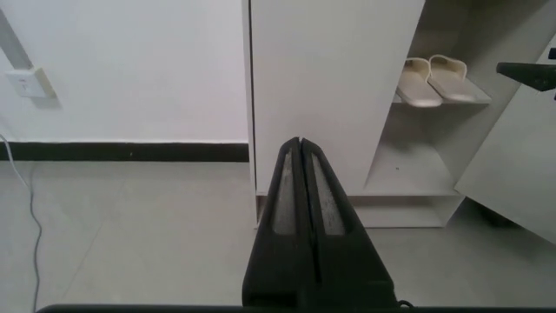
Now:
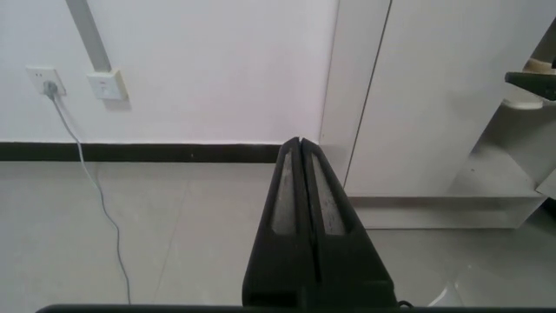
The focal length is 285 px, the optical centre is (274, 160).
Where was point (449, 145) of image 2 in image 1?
[351, 142]
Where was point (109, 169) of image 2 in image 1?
[44, 168]
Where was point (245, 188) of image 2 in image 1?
[177, 186]
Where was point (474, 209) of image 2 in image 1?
[405, 207]
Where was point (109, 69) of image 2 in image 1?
[29, 67]
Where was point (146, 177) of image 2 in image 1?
[80, 175]
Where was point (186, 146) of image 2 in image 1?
[120, 144]
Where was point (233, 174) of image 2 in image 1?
[168, 172]
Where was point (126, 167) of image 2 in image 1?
[62, 165]
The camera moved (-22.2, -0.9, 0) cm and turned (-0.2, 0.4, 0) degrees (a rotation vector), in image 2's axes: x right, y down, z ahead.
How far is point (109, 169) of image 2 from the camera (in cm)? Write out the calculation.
In image 1: (44, 168)
Lens distortion: small
Without the rotation = (44, 168) rotated by (0.2, -0.4, 0) degrees = (41, 167)
Shift in x = 41 - 109 = -68 px
Pixels from centre = 41 - 274 = -233 px
Depth = (focal length * move right - pixels from centre * move ahead) / shift = (285 * (-22.2) - (-233) * 0) / (-68) = (-6327 - 0) / (-68) = -6327 / (-68) = 93.0 cm
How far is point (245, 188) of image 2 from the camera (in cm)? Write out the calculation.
In image 1: (177, 186)
Lens distortion: small
Without the rotation = (177, 186) rotated by (0.2, -0.4, 0) degrees = (175, 185)
Shift in x = 175 - 245 = -70 px
Pixels from centre = 175 - 274 = -99 px
Depth = (focal length * move right - pixels from centre * move ahead) / shift = (285 * (-22.2) - (-99) * 0) / (-70) = (-6327 - 0) / (-70) = -6327 / (-70) = 90.4 cm
